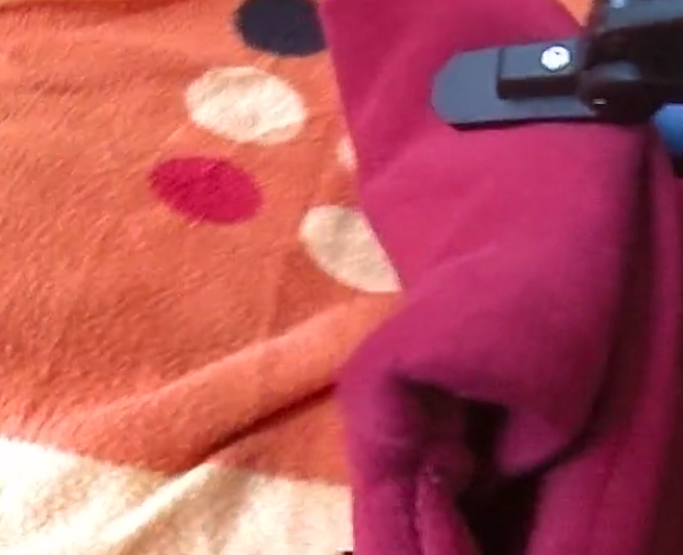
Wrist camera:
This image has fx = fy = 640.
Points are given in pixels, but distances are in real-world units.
The Euclidean distance from pixel <305, 301> to pixel <293, 87> measures 81 millimetres.
In this image, the depth of pixel <293, 87> is roughly 211 millimetres.
The depth at pixel <549, 110> is 118 millimetres.
In the real scene, pixel <549, 110> and pixel <65, 502> are separated by 128 millimetres, point to point.
The segment joining pixel <584, 483> and pixel <607, 519> has a length of 6 millimetres.
Looking at pixel <584, 483> and pixel <305, 301>, the one further back is pixel <305, 301>.
Depth-wise, of pixel <65, 502> and pixel <607, 519>, the nearer is pixel <607, 519>.
